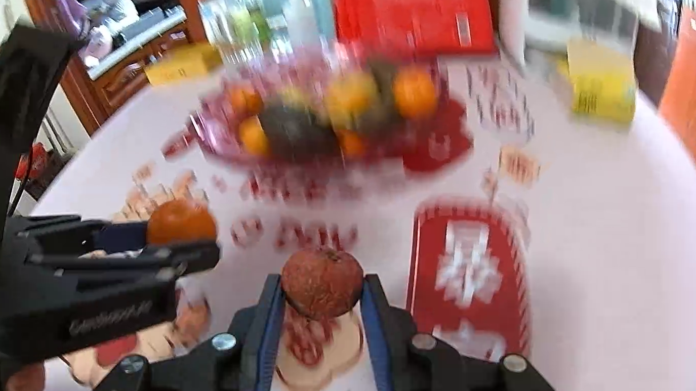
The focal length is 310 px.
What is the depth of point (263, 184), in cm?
32.3
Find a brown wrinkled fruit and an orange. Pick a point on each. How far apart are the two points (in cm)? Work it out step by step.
Brown wrinkled fruit: pixel (322, 282), depth ≈ 11.1 cm
Orange: pixel (178, 220), depth ≈ 16.3 cm
Offset across the image ≈ 8.4 cm
Depth offset = 16.3 - 11.1 = 5.2 cm
Straight-line distance = √(offset across the image² + depth offset²) = √(8.4² + 5.2²) = 9.9 cm
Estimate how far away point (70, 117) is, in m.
1.05
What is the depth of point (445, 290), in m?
0.21
